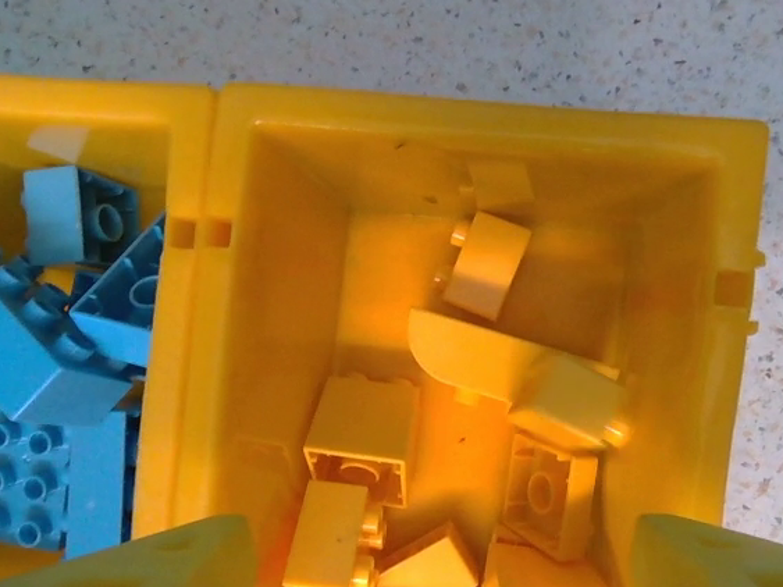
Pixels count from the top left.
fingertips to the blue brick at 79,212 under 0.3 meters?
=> Yes.
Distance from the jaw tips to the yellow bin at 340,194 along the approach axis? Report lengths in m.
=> 0.107 meters.
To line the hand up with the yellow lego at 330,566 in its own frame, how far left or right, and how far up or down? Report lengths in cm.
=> Left: 3.2 centimeters and down: 5.7 centimeters.
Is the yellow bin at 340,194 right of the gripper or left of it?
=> Left.
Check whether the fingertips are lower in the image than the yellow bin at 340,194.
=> Yes.
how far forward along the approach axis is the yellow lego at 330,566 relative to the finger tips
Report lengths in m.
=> 0.044 meters.
